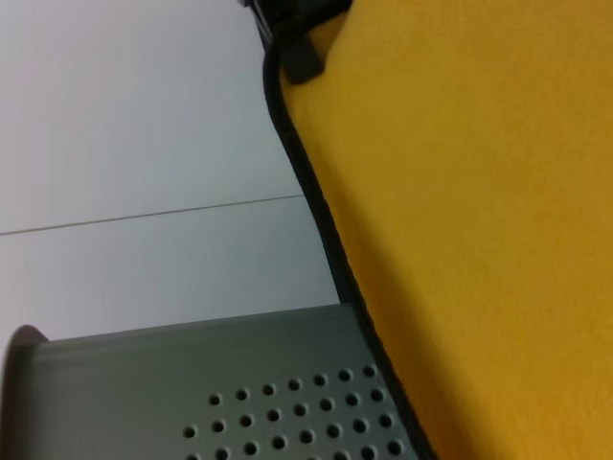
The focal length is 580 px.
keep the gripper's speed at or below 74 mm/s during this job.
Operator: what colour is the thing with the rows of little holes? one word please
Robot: grey
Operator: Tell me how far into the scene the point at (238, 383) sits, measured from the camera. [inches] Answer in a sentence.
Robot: Seen from the camera, the point at (238, 383) lies at a depth of 8.5 in.
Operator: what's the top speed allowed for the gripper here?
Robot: the gripper can go up to 74 mm/s.
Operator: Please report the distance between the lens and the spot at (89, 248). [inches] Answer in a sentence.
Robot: The spot at (89, 248) has a depth from the camera of 20.8 in.
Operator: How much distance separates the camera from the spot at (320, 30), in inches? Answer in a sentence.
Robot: From the look of it, the spot at (320, 30) is 11.2 in from the camera.
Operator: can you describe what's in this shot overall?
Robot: a big yellow-orange surface with a black edge fills the right side, very close to the camera. at the lower left there's a grey piece with rows of round holes, and behind it is a pale white surface with a thin seam.
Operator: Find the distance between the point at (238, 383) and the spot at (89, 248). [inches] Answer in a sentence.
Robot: The point at (238, 383) and the spot at (89, 248) sit about 14.0 in from each other.
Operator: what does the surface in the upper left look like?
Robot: it's a plain, pale white surface with a thin dark seam running across it.
